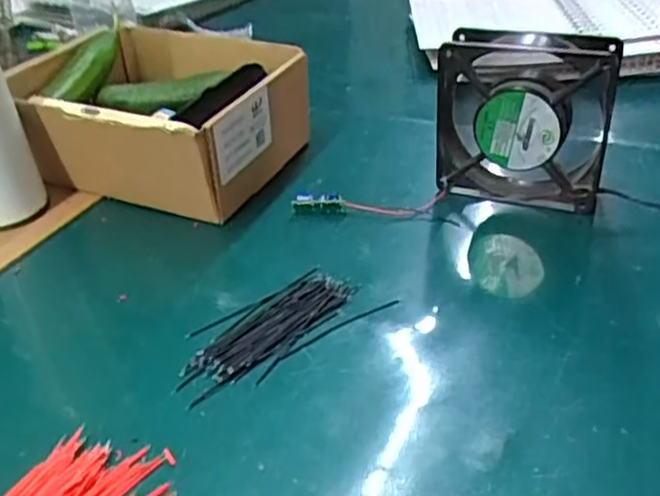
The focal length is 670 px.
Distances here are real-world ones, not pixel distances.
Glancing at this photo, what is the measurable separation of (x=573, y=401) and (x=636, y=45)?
474 millimetres

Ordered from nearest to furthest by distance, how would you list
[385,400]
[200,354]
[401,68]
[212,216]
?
[385,400] → [200,354] → [212,216] → [401,68]

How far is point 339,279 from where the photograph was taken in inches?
17.42

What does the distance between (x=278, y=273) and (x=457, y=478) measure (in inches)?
7.79

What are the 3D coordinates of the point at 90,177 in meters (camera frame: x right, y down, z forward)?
(-0.195, -0.057, 0.549)

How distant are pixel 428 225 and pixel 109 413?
25.9cm

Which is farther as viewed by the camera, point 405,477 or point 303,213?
point 303,213

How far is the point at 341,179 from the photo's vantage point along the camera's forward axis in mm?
571

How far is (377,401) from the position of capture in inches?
14.09

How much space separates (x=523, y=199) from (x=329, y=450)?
0.27 meters

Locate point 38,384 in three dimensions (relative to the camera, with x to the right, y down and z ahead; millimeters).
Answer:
(-169, 79, 388)

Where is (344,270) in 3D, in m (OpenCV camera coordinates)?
(0.010, 0.015, 0.452)

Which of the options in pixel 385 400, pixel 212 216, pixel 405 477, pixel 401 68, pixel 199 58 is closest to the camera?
pixel 405 477

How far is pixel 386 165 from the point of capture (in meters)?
0.58

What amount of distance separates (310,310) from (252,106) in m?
0.18

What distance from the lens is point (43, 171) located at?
0.57 meters

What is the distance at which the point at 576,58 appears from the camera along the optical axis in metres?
0.44

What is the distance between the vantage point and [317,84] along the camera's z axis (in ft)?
2.46

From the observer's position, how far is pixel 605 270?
0.43 meters

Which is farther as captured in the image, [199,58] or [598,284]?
[199,58]

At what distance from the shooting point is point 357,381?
371 mm

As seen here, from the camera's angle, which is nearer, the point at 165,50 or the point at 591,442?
the point at 591,442

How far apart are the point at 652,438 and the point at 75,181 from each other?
46.7 centimetres
